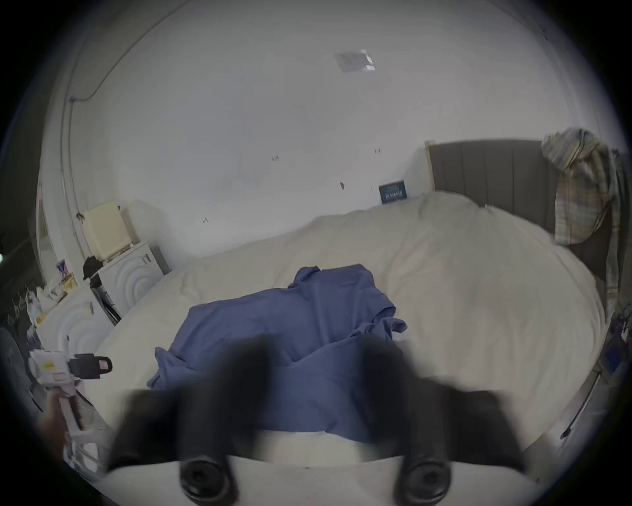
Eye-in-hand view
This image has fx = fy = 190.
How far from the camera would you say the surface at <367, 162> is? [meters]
approximately 1.023 m

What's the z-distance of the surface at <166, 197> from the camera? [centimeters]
approximately 110.9 cm

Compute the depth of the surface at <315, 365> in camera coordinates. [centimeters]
approximately 23.8 cm

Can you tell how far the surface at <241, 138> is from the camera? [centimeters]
approximately 96.6 cm

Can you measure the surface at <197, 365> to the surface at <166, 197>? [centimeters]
approximately 136.9 cm

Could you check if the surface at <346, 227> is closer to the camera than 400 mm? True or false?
false

